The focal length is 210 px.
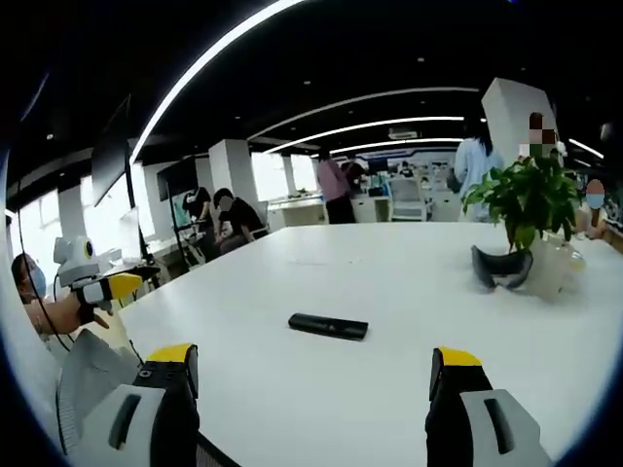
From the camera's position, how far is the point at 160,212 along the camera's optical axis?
275.6cm

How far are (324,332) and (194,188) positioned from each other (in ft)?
5.95

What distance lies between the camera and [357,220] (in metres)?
2.64

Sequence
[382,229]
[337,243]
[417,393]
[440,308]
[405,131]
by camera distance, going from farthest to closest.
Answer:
[405,131] > [382,229] > [337,243] > [440,308] > [417,393]

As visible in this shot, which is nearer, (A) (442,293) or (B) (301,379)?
(B) (301,379)

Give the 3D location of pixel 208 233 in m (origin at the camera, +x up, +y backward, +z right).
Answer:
(0.181, -2.185, -1.221)

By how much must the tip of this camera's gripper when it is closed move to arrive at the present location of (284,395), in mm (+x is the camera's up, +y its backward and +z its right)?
(-146, -99, -50)

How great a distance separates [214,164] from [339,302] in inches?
146.15

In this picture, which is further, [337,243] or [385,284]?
[337,243]

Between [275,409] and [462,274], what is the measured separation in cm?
50.8

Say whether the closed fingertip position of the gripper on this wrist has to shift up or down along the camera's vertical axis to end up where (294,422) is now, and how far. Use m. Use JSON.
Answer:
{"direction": "down", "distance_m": 0.157}

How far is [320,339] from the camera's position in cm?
33.5

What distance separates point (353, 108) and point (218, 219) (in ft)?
9.20

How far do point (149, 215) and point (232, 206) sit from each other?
1.93m

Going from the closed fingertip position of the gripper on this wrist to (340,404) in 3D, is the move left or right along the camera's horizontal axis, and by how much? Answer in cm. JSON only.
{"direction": "right", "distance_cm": 2.3}

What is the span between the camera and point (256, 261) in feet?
2.61

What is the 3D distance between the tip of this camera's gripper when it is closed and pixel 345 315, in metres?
0.28

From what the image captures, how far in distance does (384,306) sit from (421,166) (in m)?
4.87

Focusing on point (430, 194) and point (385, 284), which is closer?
point (385, 284)

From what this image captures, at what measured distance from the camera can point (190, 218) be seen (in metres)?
1.96

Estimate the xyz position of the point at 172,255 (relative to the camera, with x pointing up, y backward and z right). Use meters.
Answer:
(-0.077, -1.889, -1.549)

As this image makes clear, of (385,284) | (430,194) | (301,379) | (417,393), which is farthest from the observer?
(430,194)

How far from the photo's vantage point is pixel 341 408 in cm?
19.7

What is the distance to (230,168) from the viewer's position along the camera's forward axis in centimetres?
310.0

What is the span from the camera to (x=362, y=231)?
991 millimetres

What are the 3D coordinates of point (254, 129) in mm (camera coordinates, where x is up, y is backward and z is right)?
(2068, -3045, -1018)

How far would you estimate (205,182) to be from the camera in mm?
3492
